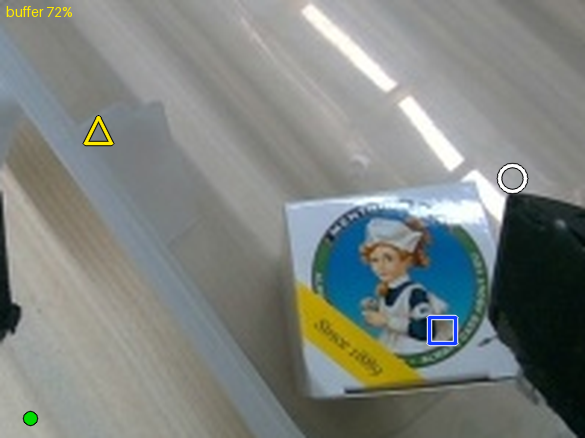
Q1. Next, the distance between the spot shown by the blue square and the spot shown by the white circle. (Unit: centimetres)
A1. 10.0

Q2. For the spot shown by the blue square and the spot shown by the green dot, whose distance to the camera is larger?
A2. spot shown by the green dot

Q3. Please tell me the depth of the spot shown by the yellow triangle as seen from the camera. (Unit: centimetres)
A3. 22.5

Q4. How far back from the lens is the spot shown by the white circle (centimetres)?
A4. 22.9

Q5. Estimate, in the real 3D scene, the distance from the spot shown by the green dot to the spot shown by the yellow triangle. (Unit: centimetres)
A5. 10.1

